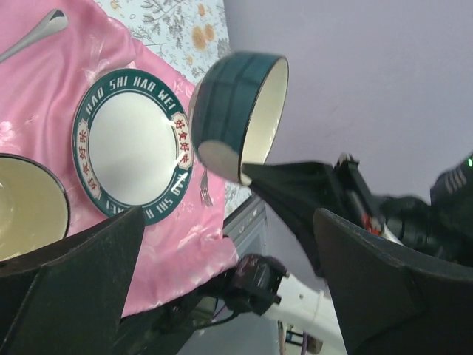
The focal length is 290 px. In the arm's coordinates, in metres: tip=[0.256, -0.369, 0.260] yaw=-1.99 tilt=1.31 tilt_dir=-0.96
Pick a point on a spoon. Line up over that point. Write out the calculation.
Spoon: at (55, 21)
Going straight down, the gripper lands at: (48, 211)
Offset right in the picture ≈ 0.028 m
Offset up in the picture ≈ 0.191 m
Picture right, in the arm's axes = (cos(yaw), sin(yaw)) = (cos(-1.99), sin(-1.99)) = (-0.407, -0.913)
Picture up, in the arm's axes = (-sin(yaw), cos(yaw)) = (0.913, -0.407)
Move = offset right * picture right + offset up * picture up = 0.028 * (-0.407, -0.913) + 0.191 * (0.913, -0.407) = (0.163, -0.103) m
Goal = tip + move = (0.256, -0.369) + (0.163, -0.103) = (0.419, -0.472) m
Distance to move = sqrt(0.163^2 + (-0.103)^2) = 0.193 m
Lined up to begin with (within 0.02 m)? 0.193 >= 0.02, so no
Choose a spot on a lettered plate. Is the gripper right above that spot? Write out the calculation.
Lettered plate: at (134, 157)
Going straight down, the gripper lands at: (48, 211)
Offset right in the picture ≈ 0.141 m
Offset up in the picture ≈ 0.069 m
Picture right, in the arm's axes = (cos(yaw), sin(yaw)) = (cos(-1.99), sin(-1.99)) = (-0.407, -0.913)
Picture up, in the arm's axes = (-sin(yaw), cos(yaw)) = (0.913, -0.407)
Move = offset right * picture right + offset up * picture up = 0.141 * (-0.407, -0.913) + 0.069 * (0.913, -0.407) = (0.006, -0.157) m
Goal = tip + move = (0.256, -0.369) + (0.006, -0.157) = (0.262, -0.526) m
Distance to move = sqrt(0.006^2 + (-0.157)^2) = 0.157 m
Lined up (within 0.02 m)? 0.157 >= 0.02, so no
